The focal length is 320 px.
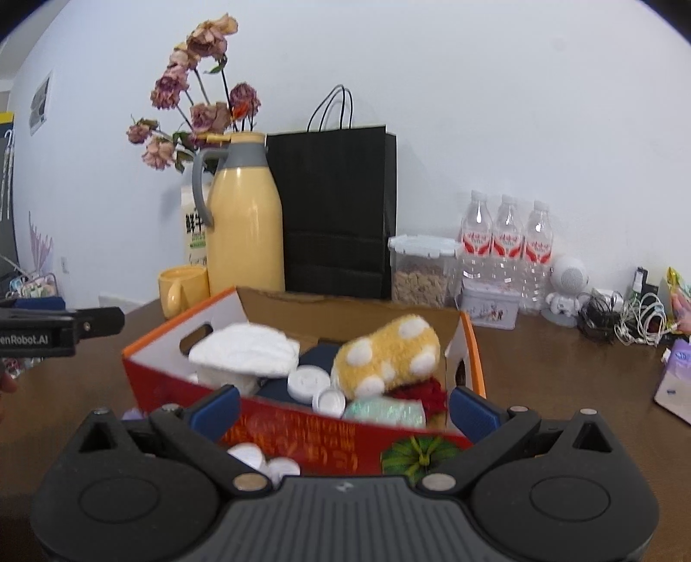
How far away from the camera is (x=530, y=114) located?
18.33 inches

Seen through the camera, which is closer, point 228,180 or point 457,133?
point 228,180

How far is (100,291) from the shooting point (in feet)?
3.591

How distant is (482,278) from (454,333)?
22.2 cm

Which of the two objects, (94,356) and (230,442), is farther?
(94,356)

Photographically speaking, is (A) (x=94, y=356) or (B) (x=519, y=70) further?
(B) (x=519, y=70)

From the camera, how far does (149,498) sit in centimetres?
4.4

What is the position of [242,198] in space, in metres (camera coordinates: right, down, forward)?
(-0.163, -0.180, 0.466)

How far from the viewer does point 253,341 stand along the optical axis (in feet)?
1.074

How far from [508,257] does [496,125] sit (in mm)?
266

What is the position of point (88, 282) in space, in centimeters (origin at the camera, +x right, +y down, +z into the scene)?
(-117.3, -13.9, 111.7)

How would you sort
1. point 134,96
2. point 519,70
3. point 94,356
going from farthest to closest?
point 134,96 → point 519,70 → point 94,356

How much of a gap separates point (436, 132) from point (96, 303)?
1.477m

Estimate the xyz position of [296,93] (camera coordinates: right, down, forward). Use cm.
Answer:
(-11.0, -49.4, 59.7)

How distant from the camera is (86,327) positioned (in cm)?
15.0

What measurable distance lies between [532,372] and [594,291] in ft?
1.003

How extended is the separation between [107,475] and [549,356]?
0.516 metres

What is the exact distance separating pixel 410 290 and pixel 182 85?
1.881 feet

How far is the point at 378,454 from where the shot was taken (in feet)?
0.687

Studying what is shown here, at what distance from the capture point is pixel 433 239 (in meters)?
0.570

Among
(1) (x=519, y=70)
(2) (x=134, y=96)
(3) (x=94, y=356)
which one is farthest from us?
(2) (x=134, y=96)

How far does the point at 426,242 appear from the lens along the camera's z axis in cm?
53.2

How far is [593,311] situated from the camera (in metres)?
0.500
